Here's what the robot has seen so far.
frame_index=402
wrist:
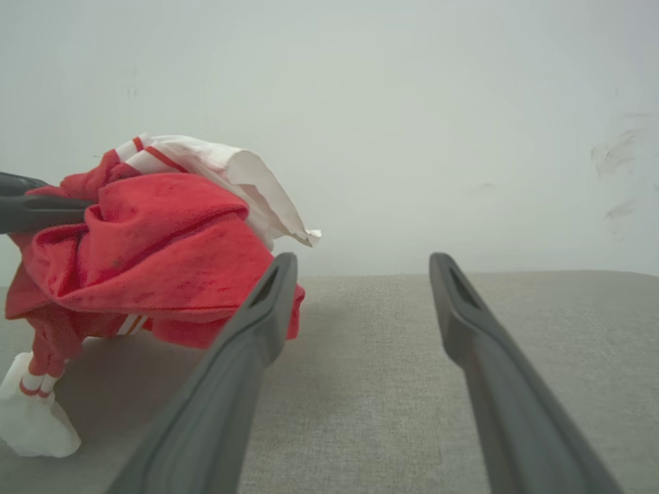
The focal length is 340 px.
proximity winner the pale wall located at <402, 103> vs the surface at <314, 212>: the pale wall located at <402, 103>
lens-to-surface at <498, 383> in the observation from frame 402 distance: 6cm
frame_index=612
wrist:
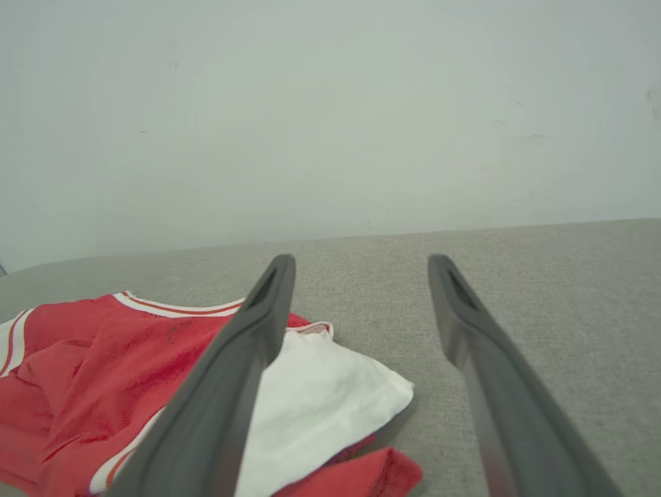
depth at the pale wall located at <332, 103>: 51cm
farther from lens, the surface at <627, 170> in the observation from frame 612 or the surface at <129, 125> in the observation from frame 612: the surface at <129, 125> in the observation from frame 612
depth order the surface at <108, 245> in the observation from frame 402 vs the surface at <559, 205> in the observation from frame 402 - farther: the surface at <559, 205> in the observation from frame 402
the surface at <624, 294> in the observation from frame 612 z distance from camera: 25cm
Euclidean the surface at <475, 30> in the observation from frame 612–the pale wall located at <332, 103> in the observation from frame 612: 22cm
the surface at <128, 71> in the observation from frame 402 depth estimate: 52cm
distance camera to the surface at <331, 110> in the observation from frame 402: 49cm
